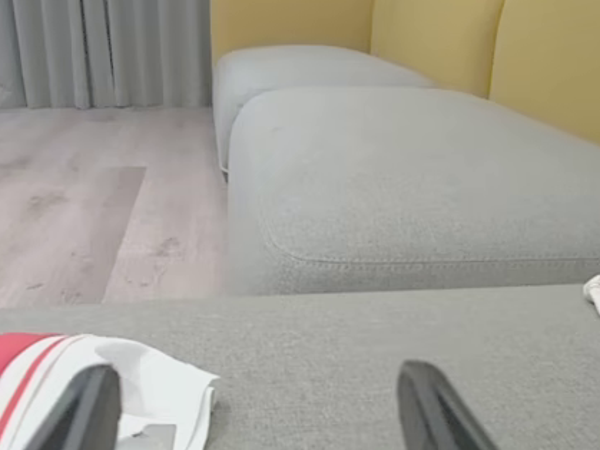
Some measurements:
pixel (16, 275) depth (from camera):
146 centimetres
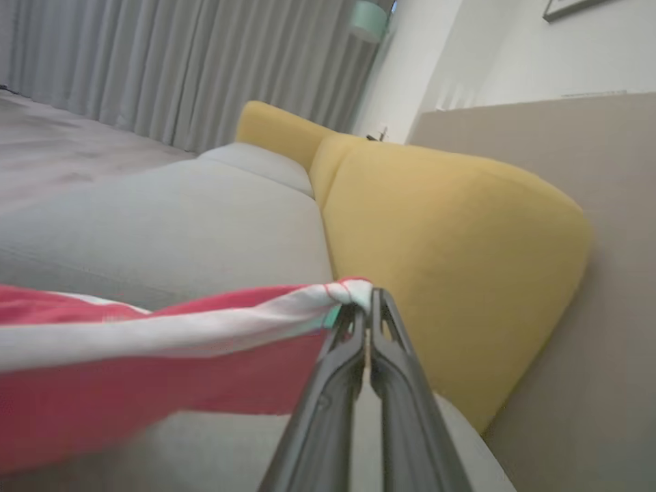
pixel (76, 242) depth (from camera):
51 centimetres
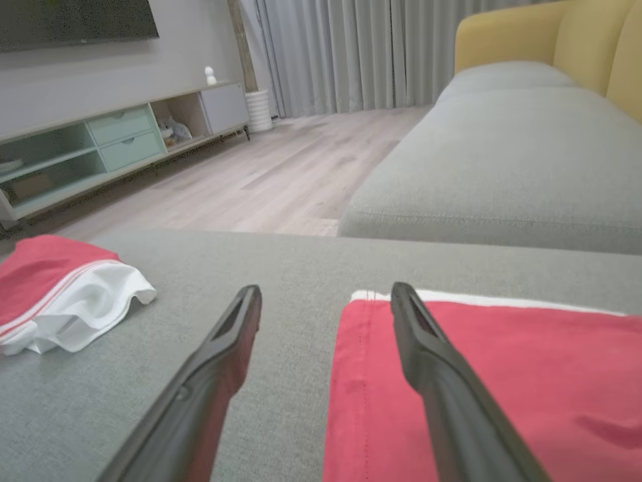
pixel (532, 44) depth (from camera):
213 centimetres
